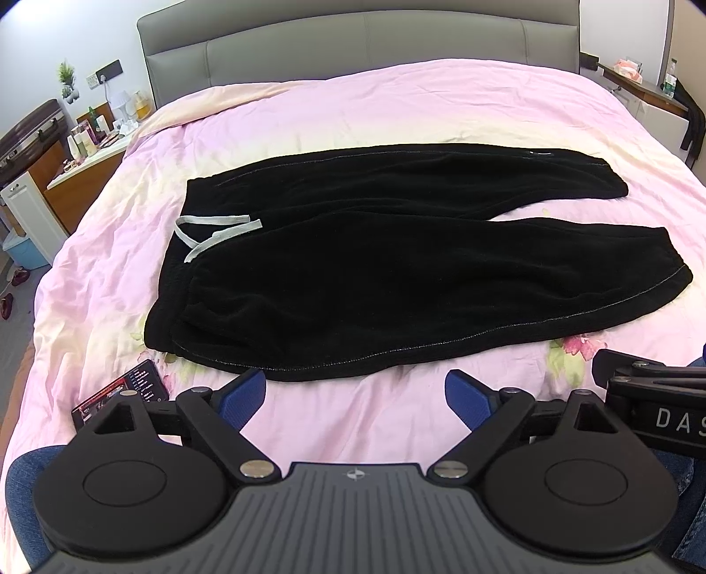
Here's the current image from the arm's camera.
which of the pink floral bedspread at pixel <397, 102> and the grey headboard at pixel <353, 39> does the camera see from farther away grey headboard
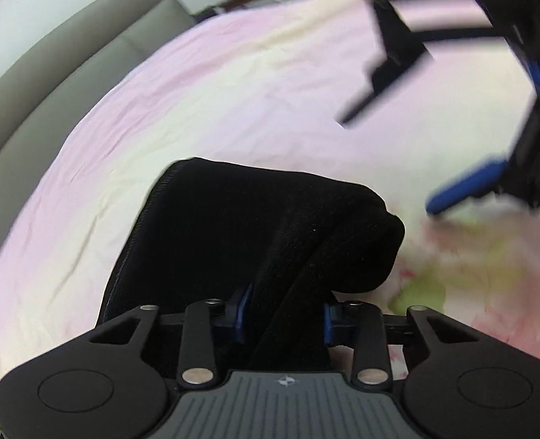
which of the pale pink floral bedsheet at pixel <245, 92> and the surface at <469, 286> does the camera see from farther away pale pink floral bedsheet at pixel <245, 92>
